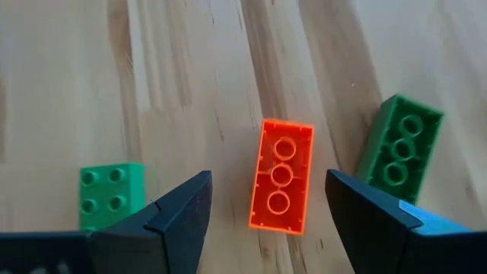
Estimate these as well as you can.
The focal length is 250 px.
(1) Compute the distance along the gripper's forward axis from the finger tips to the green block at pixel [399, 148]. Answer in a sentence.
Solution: To be level with the green block at pixel [399, 148], the gripper must still advance 1.8 in.
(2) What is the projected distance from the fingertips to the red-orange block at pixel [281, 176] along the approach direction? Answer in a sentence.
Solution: Along the tool axis, the red-orange block at pixel [281, 176] sits beyond the tool tip by 1.4 in.
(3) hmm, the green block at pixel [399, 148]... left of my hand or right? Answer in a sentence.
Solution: Relative to my fingers, the green block at pixel [399, 148] is on my right.
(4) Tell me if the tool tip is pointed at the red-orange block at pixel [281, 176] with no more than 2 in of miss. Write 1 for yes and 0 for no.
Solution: 1
